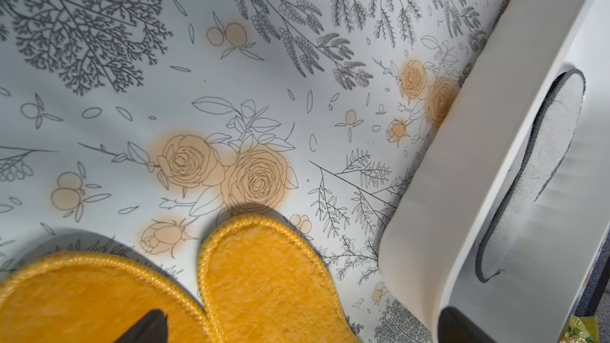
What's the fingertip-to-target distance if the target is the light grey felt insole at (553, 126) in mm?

357 mm.

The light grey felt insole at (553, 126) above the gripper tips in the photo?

Yes.

